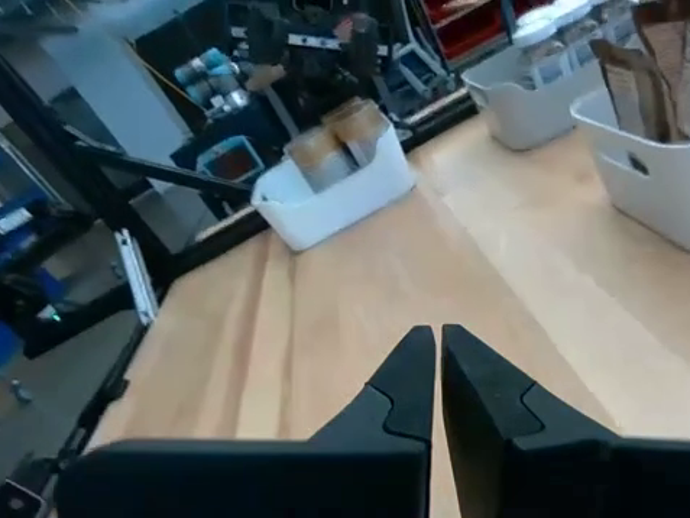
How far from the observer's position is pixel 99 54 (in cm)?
500.0

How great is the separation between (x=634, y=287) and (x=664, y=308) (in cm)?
2.7

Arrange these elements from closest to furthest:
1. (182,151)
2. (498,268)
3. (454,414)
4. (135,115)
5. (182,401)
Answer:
1. (454,414)
2. (498,268)
3. (182,401)
4. (182,151)
5. (135,115)

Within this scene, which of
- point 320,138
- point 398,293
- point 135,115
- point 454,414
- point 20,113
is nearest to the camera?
point 454,414

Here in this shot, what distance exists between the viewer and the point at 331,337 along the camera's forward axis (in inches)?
15.89

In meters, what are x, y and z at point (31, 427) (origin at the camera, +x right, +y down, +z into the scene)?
(-1.906, 1.031, 3.023)

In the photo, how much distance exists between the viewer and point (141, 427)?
448mm

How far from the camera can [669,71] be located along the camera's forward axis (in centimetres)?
30.6

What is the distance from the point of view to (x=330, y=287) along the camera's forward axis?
480 millimetres

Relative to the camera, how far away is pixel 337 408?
327 millimetres

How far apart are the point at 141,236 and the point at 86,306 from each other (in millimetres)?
196

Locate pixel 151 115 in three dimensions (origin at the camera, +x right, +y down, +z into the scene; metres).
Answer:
(-2.084, -1.561, 5.282)

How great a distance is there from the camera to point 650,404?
210mm

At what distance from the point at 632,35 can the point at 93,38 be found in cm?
565.9

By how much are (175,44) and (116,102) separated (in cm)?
116.9

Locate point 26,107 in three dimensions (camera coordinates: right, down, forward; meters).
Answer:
(-0.413, -0.197, 0.649)

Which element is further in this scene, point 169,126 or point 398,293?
point 169,126

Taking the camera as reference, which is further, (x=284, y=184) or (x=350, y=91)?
(x=284, y=184)

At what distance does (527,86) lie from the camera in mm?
495

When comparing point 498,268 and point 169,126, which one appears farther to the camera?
point 169,126

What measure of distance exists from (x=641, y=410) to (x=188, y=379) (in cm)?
40.0

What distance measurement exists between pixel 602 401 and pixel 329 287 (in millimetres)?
300

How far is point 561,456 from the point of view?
4.3cm
